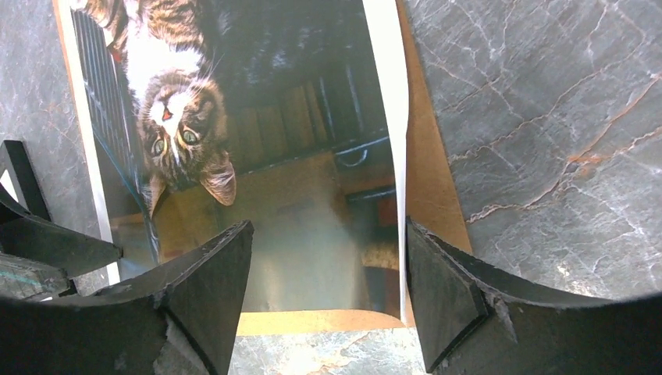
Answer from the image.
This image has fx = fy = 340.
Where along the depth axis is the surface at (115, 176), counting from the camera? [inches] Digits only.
11.2

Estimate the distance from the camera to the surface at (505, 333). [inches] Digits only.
2.4

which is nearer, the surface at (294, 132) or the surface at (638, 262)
surface at (638, 262)

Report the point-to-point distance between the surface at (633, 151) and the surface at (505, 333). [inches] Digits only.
4.3

